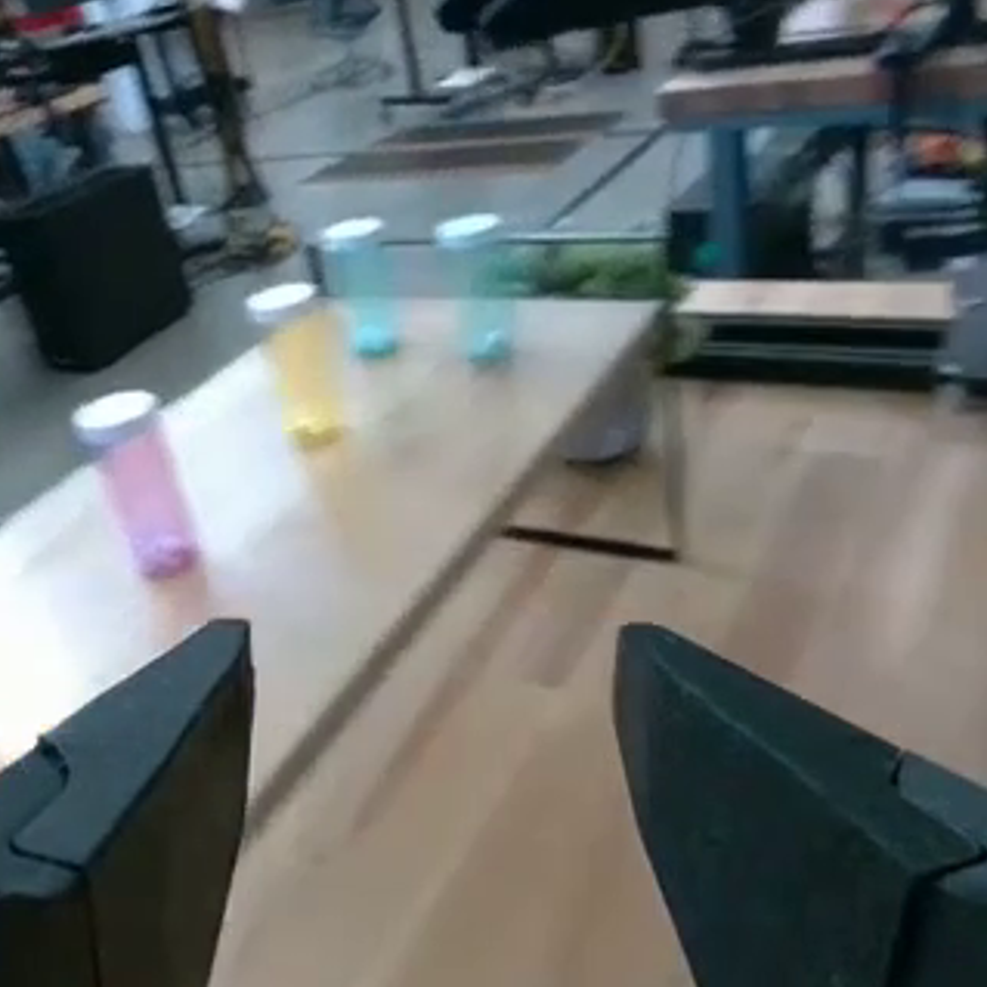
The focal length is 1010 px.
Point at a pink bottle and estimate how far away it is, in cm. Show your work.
Pixel: (119, 425)
Endpoints: (108, 397), (188, 568)
Size in the image = sqrt((188 - 108)^2 + (568 - 397)^2) = 189 px
True size ≈ 6.6 cm
Depth = focal length * true size / size in the image = 1010 * 6.6 / 189 = 35.3 cm
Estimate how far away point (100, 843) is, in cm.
6.0
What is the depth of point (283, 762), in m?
0.262
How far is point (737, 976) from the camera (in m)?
0.081
